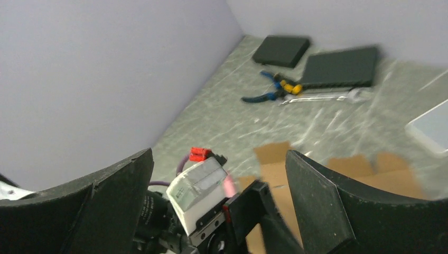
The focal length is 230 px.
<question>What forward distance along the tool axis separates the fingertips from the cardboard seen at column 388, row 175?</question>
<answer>Looking down the gripper's axis, the fingertips are behind the cardboard seen at column 388, row 175 by 10.5 centimeters.</answer>
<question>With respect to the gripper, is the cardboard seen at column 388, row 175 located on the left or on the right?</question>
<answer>To bring the tool in line with the cardboard seen at column 388, row 175, nudge it right.</answer>
